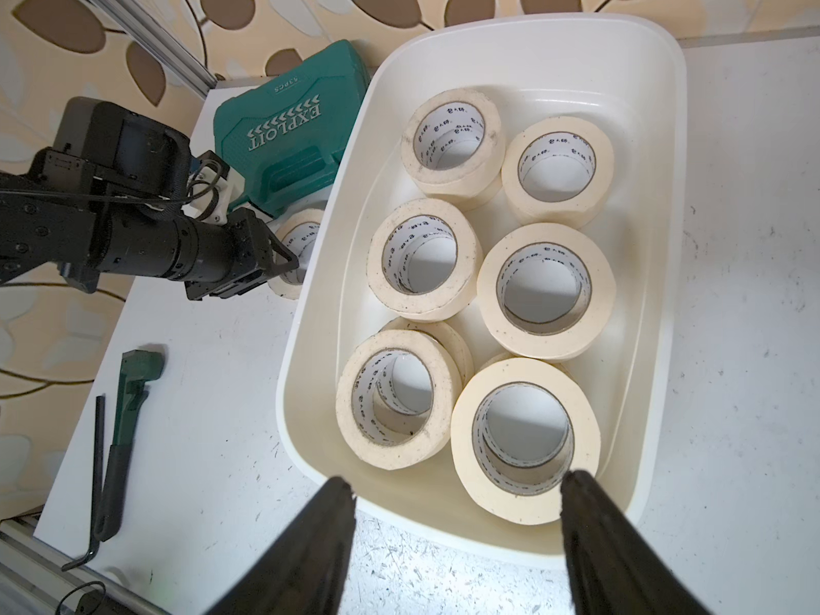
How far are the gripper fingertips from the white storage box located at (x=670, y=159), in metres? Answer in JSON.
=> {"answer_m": 0.319}
